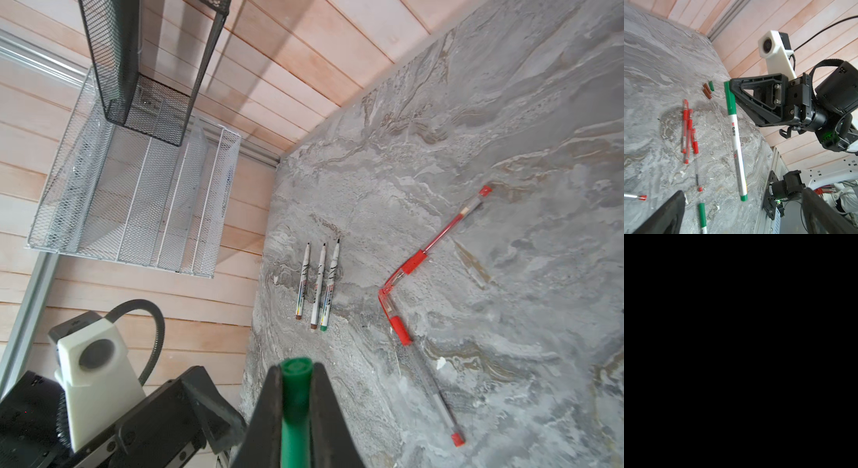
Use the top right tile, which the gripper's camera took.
Query: How far into the scene is the barrel at <738, 151>, counting from the camera?
Result: 15.9 cm
Query: How far do I need to slide sideways to line up with the barrel at <738, 151>?
Result: left 0.5 cm
